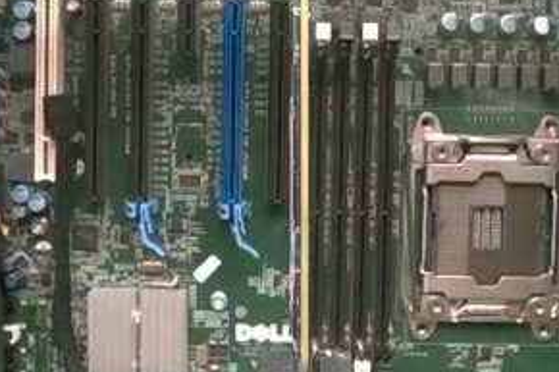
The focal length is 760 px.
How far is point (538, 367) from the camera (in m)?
0.346
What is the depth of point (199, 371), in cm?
34.7
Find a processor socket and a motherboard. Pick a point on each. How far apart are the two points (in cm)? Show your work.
Processor socket: at (488, 199), depth: about 34.0 cm
Motherboard: at (475, 101), depth: about 34.2 cm
Offset in the image plane: about 4.4 cm
Depth offset = 34.2 - 34.0 = 0.2 cm
Straight-line distance = sqrt(offset in the image plane^2 + depth offset^2) = sqrt(4.4^2 + 0.2^2) = 4.4 cm
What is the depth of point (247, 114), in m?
0.343
